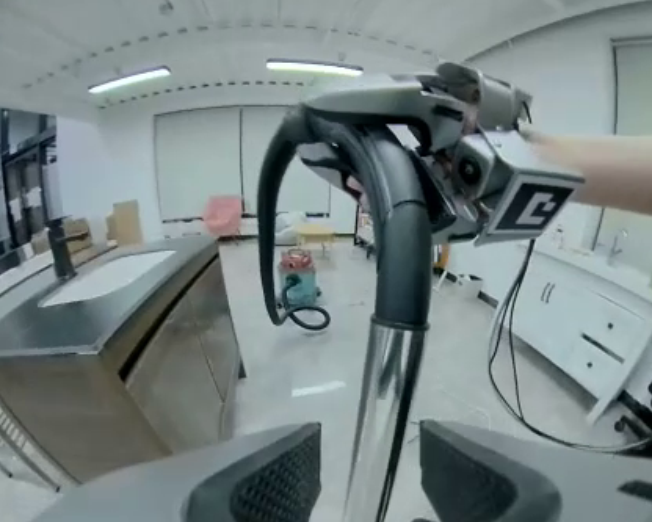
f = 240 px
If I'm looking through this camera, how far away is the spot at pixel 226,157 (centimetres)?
Somewhere near 457.4 centimetres.
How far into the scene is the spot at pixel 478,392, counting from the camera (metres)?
Around 0.984 metres.
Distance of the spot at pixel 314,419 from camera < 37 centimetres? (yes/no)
No
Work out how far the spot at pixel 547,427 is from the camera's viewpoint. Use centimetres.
Depth: 67.5 centimetres.
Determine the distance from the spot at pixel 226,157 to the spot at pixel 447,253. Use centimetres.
approx 434.4 centimetres
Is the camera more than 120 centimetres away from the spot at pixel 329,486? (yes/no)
No
